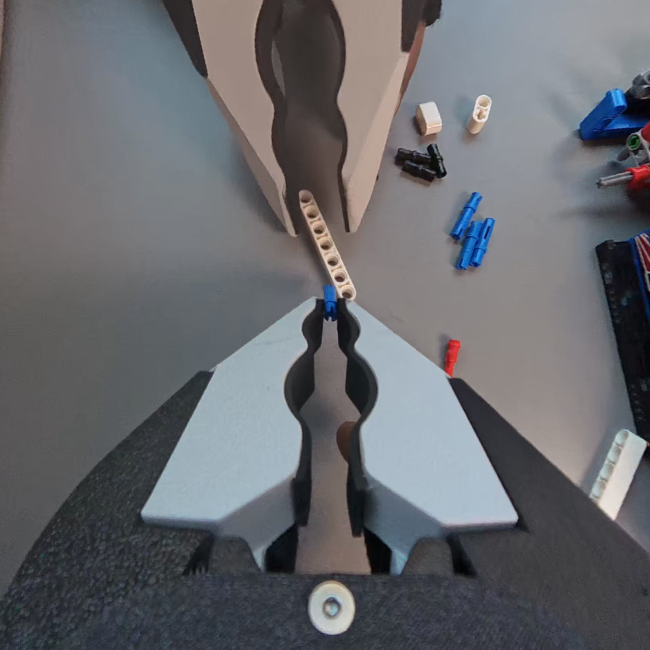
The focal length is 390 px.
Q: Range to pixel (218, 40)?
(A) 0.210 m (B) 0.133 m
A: B
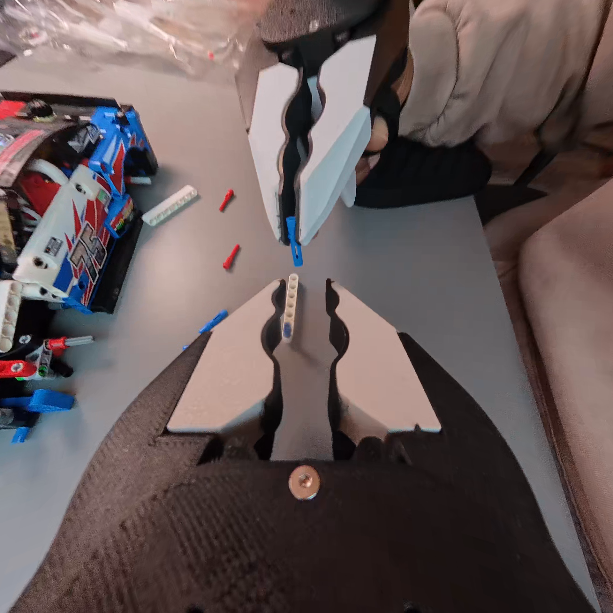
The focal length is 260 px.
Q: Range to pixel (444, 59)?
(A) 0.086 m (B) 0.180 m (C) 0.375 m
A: B
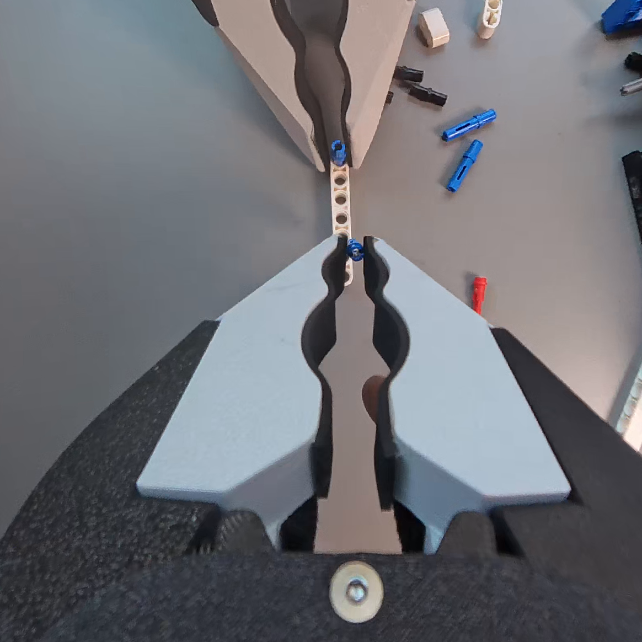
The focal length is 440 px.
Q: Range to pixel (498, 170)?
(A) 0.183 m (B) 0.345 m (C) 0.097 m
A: A
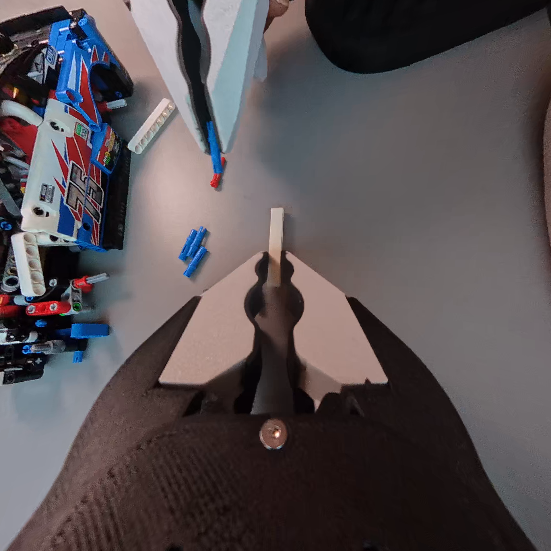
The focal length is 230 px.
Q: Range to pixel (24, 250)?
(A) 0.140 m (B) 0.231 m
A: A
